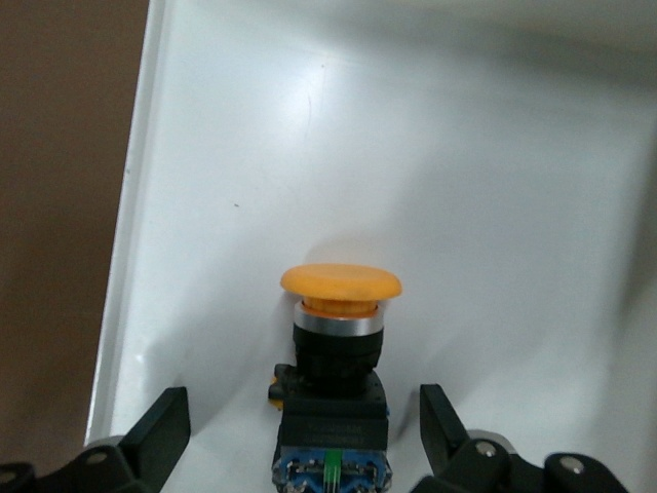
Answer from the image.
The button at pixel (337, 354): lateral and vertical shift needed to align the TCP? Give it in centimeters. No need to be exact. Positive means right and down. [1, -3]
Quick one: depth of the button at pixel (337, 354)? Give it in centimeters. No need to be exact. 13
